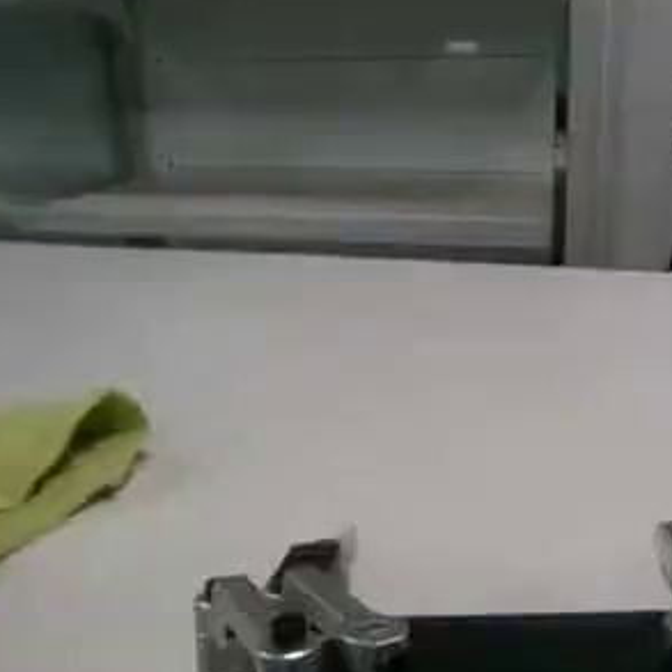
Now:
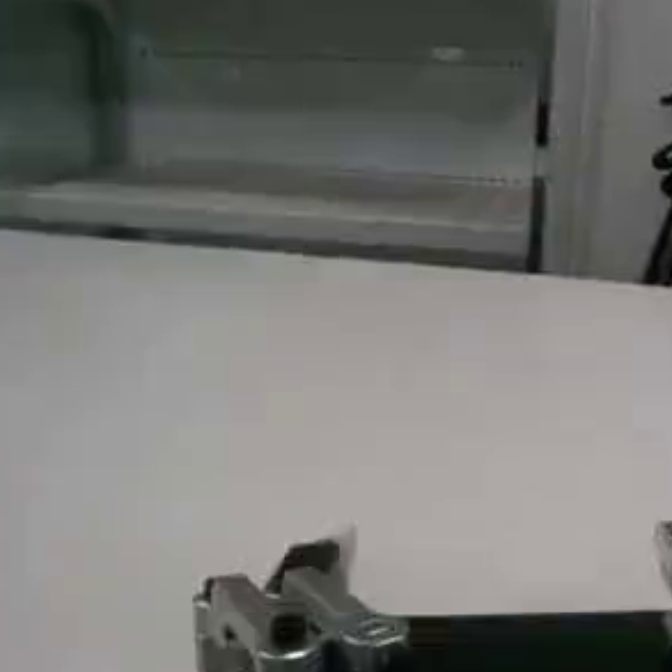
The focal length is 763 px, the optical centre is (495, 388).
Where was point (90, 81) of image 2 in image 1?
[108, 92]
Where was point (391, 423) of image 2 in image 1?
[416, 426]
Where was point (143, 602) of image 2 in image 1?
[163, 625]
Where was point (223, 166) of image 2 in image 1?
[242, 171]
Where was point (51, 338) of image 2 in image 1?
[70, 351]
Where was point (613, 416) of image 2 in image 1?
[648, 411]
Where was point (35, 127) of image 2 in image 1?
[55, 141]
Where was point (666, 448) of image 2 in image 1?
out of view
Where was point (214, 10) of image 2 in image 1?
[227, 15]
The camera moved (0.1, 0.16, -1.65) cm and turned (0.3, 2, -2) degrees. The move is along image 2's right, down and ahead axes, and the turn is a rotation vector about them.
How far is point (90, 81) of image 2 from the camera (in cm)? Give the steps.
Same point in image 1: (108, 92)
Lens distortion: small
Without the rotation = (108, 92) rotated by (-0.3, -2, 2) degrees = (86, 77)
Parallax in x = 86 − 90 = -4 px, too small to triangulate
Estimated depth ≈ 146.0 cm
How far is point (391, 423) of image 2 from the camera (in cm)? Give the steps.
Same point in image 1: (416, 426)
Lens distortion: small
Without the rotation = (416, 426) rotated by (-0.3, -2, 2) degrees = (388, 427)
Parallax in y = 427 − 423 = 4 px, too small to triangulate
Estimated depth ≈ 39.1 cm
